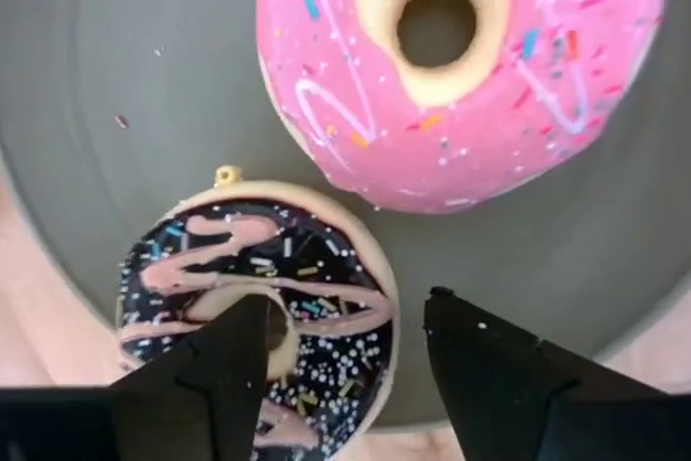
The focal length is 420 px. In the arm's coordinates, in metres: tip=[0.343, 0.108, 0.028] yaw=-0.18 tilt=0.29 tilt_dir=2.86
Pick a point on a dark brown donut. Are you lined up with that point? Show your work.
Dark brown donut: at (338, 352)
Spot straight below the gripper: (349, 302)
Gap right in the image ≈ 0.000 m
Gap up in the image ≈ -0.008 m
Image right, in the arm's axes = (cos(yaw), sin(yaw)) = (cos(-0.18), sin(-0.18)) = (0.984, -0.179)
Image up, in the arm's axes = (-sin(yaw), cos(yaw)) = (0.179, 0.984)
Move = gap right × image right + gap up × image up = 0.000 × (0.984, -0.179) + (-0.008) × (0.179, 0.984) = (-0.001, -0.008) m
New position = tip + move = (0.343, 0.108) + (-0.001, -0.008) = (0.342, 0.100) m
Distance to move = √((-0.001)² + (-0.008)²) = 0.008 m
Lined up (within 0.02 m)? 0.008 < 0.02, so yes
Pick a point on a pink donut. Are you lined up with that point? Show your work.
Pink donut: at (460, 82)
Spot straight below the gripper: (349, 302)
Gap right in the image ≈ 0.021 m
Gap up in the image ≈ 0.054 m
Image right, in the arm's axes = (cos(yaw), sin(yaw)) = (cos(-0.18), sin(-0.18)) = (0.984, -0.179)
Image up, in the arm's axes = (-sin(yaw), cos(yaw)) = (0.179, 0.984)
Move = gap right × image right + gap up × image up = 0.021 × (0.984, -0.179) + 0.054 × (0.179, 0.984) = (0.030, 0.049) m
New position = tip + move = (0.343, 0.108) + (0.030, 0.049) = (0.373, 0.157) m
Distance to move = √(0.030² + 0.049²) = 0.057 m
Lined up (within 0.02 m)? 0.057 ≥ 0.02, so no
